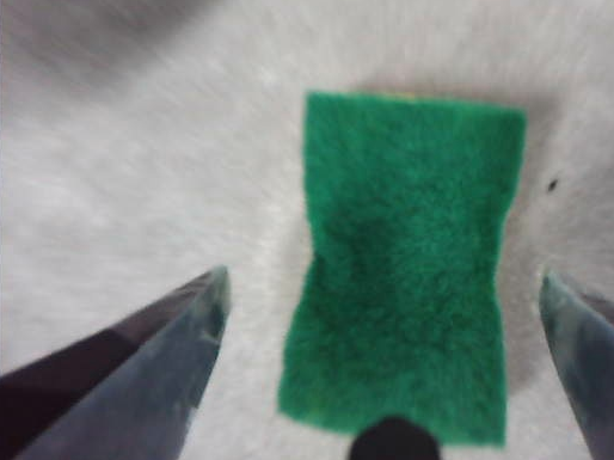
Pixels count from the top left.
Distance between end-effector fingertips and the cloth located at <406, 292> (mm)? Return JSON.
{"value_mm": 30}
